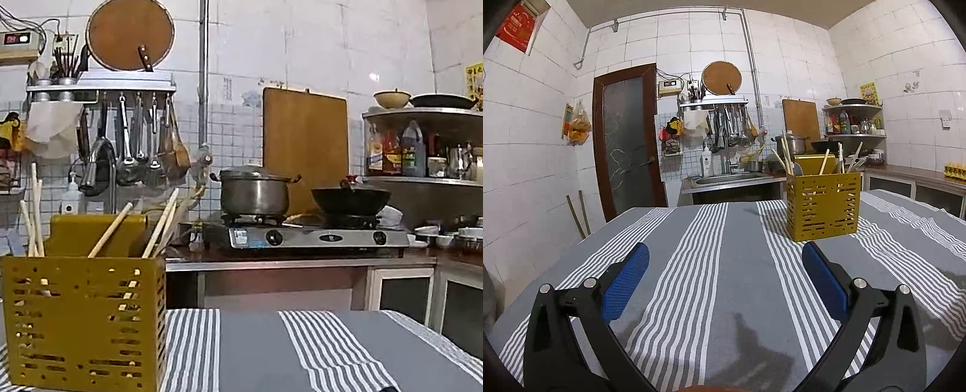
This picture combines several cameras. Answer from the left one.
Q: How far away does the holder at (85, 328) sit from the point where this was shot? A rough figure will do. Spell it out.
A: thirty-five centimetres
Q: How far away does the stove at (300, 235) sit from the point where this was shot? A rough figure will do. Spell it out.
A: one hundred thirty-eight centimetres
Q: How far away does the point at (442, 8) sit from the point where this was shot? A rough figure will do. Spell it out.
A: two hundred fourteen centimetres
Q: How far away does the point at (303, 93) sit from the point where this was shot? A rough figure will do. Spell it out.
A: one hundred ninety-four centimetres
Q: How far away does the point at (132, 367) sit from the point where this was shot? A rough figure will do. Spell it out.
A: thirty-five centimetres
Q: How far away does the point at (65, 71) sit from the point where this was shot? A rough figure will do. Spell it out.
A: one hundred fifty-seven centimetres
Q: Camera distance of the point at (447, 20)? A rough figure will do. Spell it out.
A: two hundred eleven centimetres
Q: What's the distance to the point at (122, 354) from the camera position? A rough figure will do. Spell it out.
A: thirty-five centimetres
